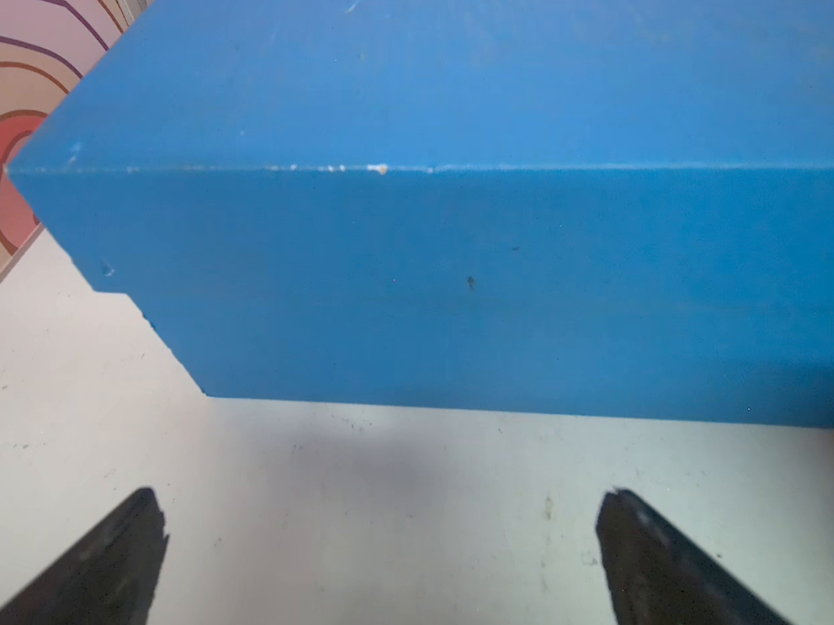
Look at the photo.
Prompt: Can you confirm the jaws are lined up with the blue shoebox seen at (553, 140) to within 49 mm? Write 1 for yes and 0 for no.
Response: 0

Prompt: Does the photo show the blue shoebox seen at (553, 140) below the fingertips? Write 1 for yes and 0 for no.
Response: 0

